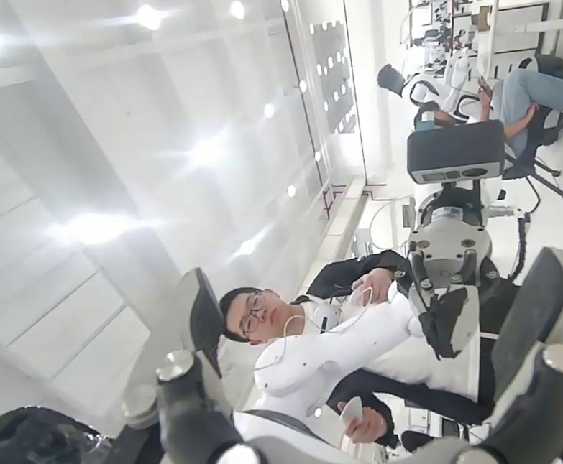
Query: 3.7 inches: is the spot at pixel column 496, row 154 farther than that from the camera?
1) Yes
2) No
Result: 1
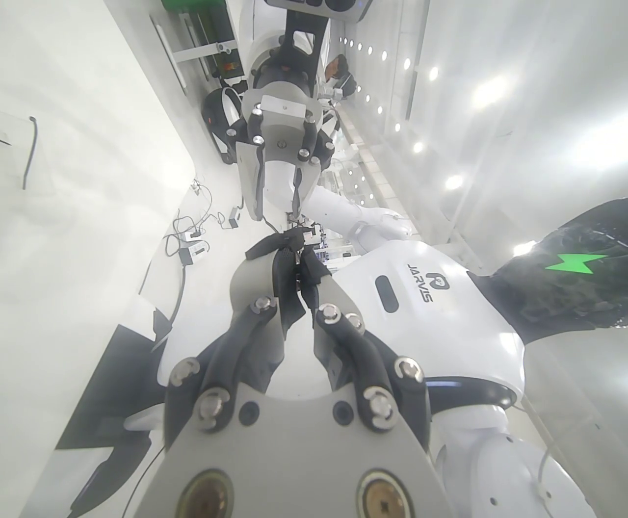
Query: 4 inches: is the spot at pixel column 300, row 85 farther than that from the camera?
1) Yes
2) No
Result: 1
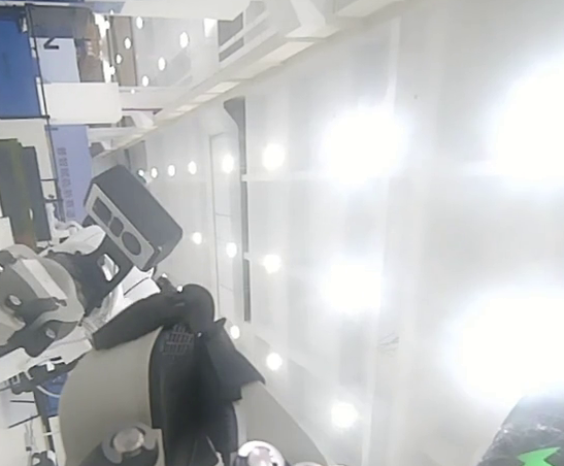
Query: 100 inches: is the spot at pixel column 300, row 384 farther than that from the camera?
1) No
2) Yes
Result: 2
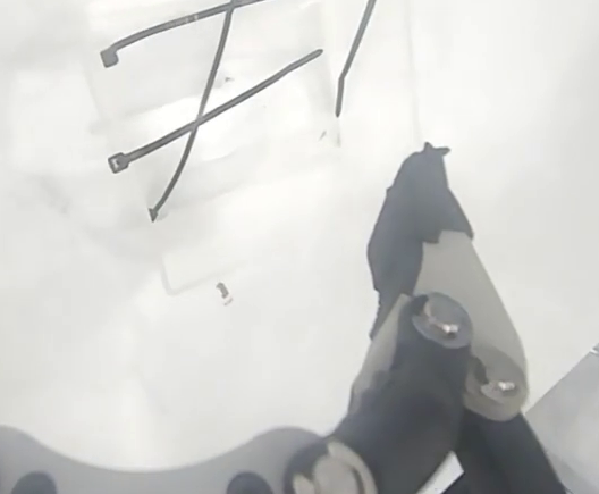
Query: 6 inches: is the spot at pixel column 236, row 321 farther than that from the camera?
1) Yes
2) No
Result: 1
